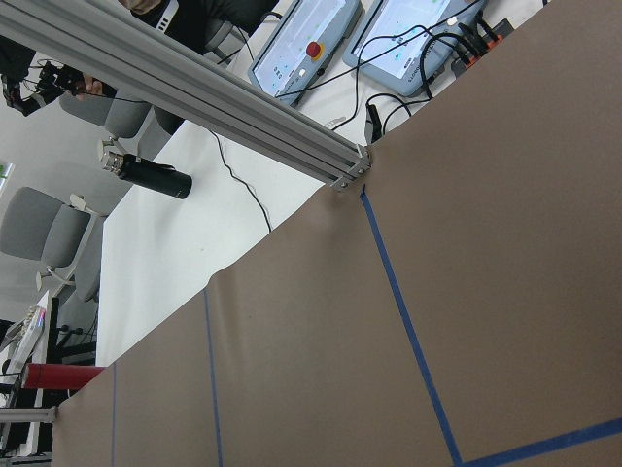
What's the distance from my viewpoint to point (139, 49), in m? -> The distance from the camera to point (139, 49) is 0.408 m.
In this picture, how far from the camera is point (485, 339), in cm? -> The estimated depth of point (485, 339) from the camera is 44.7 cm.
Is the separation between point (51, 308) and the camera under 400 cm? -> Yep
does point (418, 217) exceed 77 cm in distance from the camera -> Nope
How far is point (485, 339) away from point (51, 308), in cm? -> From point (485, 339) to point (51, 308) it is 208.5 cm.
